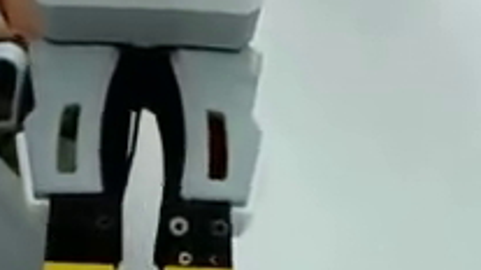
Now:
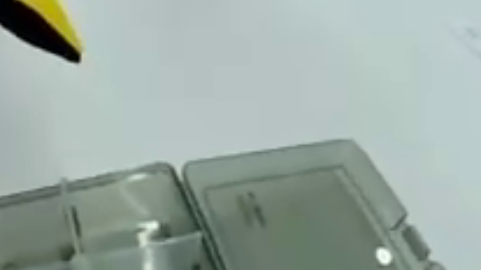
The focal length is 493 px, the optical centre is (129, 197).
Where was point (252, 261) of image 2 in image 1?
out of view
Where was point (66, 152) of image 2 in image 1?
[298, 246]
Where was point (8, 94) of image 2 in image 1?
hidden
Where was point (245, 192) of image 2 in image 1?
out of view
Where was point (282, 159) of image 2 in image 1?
out of view
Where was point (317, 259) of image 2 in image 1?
out of view
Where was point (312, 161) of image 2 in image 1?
out of view
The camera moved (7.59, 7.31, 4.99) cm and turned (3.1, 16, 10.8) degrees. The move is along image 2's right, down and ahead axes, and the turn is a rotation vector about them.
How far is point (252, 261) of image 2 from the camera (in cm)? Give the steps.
Match in image 1: out of view, so can't triangulate
Depth ≈ 23.9 cm
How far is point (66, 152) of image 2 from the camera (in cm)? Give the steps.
Match in image 1: (298, 246)
Lens distortion: too large to triangulate
Depth ≈ 33.6 cm
